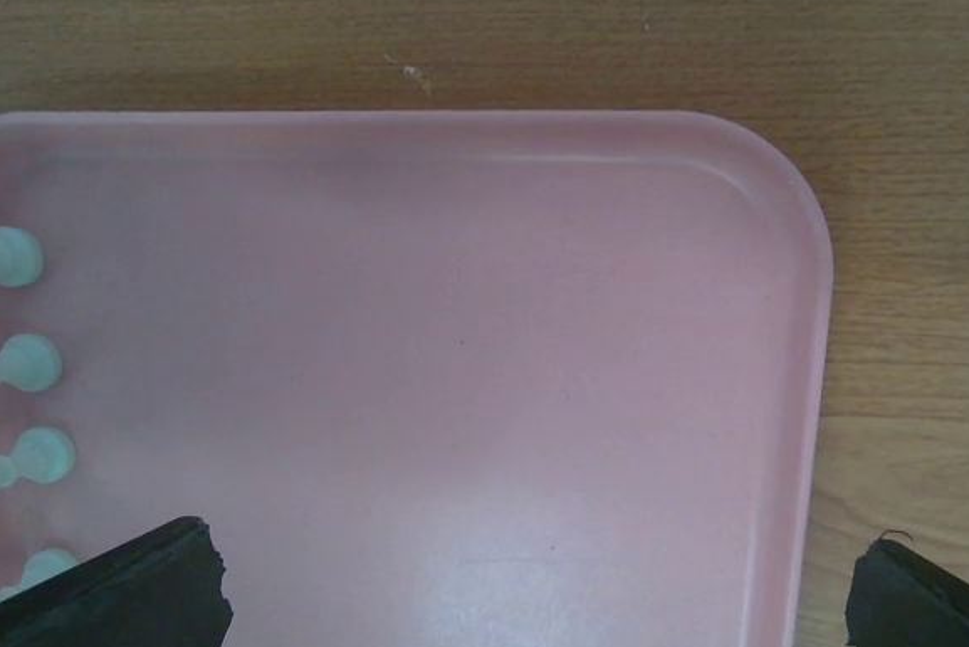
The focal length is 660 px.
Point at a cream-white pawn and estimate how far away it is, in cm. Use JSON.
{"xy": [41, 457], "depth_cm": 17.6}
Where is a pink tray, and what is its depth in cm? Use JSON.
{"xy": [474, 373], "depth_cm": 16.2}
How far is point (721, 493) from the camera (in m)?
0.158
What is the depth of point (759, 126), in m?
0.144
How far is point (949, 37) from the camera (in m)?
0.136
